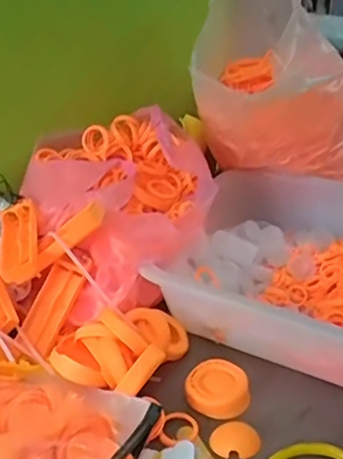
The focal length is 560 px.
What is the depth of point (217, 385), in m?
0.51
